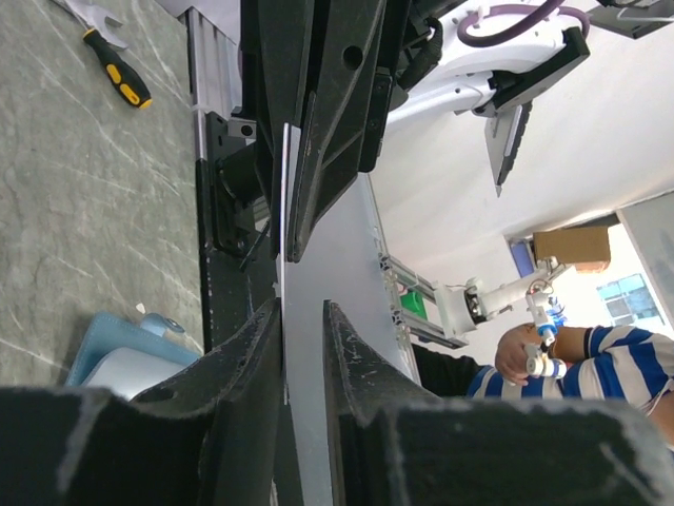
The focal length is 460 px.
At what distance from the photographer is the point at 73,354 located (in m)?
0.33

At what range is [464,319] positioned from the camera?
3.734 ft

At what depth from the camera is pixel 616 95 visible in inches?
54.62

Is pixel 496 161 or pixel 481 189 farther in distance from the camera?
pixel 481 189

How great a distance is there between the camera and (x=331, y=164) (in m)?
0.21

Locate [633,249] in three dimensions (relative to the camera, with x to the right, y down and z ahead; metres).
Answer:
(1.537, -0.019, 2.393)

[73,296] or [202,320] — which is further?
[202,320]

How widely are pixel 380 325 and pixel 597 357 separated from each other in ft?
1.97

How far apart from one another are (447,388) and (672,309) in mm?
1741

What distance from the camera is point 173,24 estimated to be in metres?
0.60

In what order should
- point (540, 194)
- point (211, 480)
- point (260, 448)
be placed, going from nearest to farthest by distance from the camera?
point (211, 480) < point (260, 448) < point (540, 194)

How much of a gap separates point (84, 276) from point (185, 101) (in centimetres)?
29.2

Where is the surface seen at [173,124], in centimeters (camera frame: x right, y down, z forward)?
(-19.1, -14.9, 52.2)

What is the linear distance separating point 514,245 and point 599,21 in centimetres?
193.6

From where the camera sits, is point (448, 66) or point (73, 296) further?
point (448, 66)

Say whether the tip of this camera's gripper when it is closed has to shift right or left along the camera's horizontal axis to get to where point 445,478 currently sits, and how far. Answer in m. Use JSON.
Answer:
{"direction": "right", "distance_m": 0.018}

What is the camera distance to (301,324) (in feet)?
1.99

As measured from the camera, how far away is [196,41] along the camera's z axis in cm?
62.7

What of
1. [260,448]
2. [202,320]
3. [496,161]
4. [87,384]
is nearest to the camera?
[260,448]

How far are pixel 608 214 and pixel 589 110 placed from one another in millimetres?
1242

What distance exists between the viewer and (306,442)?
0.52 meters

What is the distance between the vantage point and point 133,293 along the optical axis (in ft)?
1.28

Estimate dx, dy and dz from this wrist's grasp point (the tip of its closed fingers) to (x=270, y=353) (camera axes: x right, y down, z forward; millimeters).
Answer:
(-4, 5, -46)

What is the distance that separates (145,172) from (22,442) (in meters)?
0.47

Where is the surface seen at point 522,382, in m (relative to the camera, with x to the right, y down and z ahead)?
(0.436, 0.304, 1.078)

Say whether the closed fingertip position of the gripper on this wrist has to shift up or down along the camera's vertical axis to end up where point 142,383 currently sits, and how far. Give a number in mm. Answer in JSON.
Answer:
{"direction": "down", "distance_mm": 78}

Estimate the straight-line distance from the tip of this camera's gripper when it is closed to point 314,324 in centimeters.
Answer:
49.6
